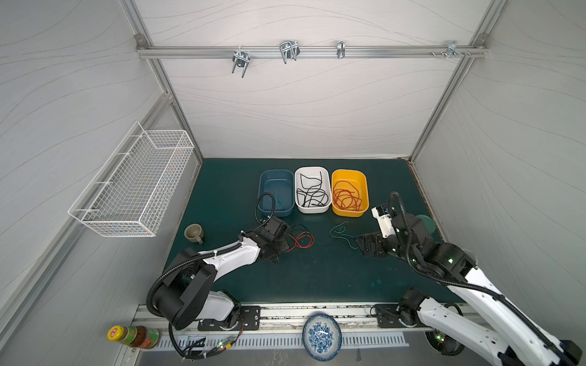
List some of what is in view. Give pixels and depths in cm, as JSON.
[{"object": "green cable", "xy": [344, 238], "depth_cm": 93.2}, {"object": "red cable in yellow bin", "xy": [346, 196], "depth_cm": 107.0}, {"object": "black cable in white bin", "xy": [311, 194], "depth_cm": 106.9}, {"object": "yellow plastic bin", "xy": [350, 188], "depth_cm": 111.3}, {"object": "blue white patterned plate", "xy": [322, 334], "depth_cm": 71.2}, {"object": "metal crossbar rail", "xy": [241, 54], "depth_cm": 79.0}]
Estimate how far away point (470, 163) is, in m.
0.87
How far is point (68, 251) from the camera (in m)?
0.51
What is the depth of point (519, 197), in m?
0.68
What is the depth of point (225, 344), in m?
0.69
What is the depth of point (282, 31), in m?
0.79
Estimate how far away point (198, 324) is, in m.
0.73
